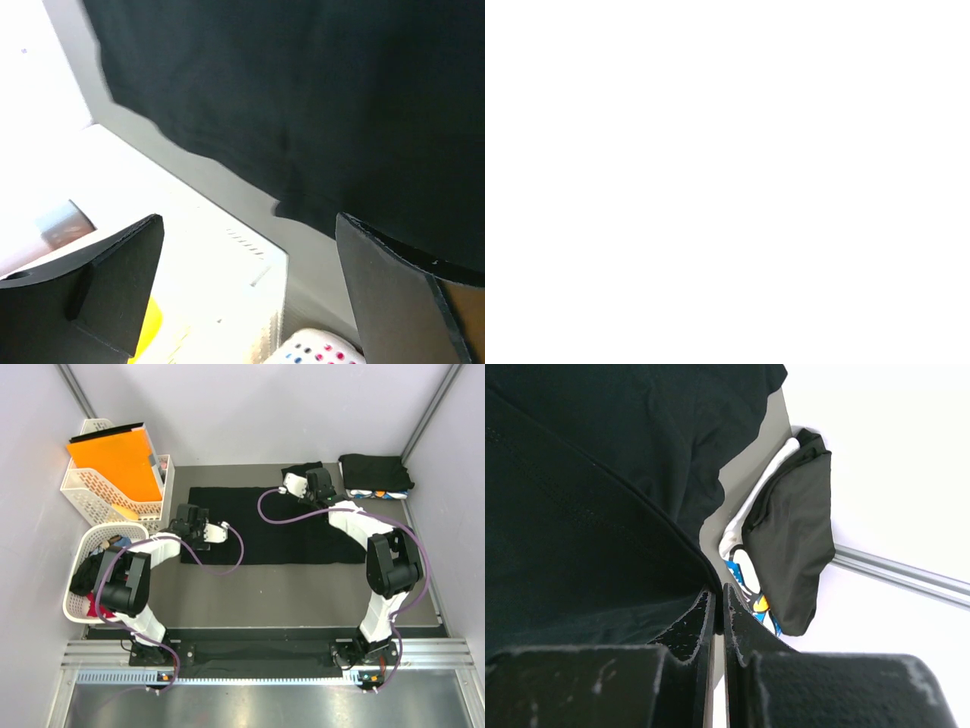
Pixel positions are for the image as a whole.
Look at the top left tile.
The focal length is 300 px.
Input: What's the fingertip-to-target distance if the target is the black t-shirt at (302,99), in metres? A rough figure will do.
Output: roughly 0.07 metres
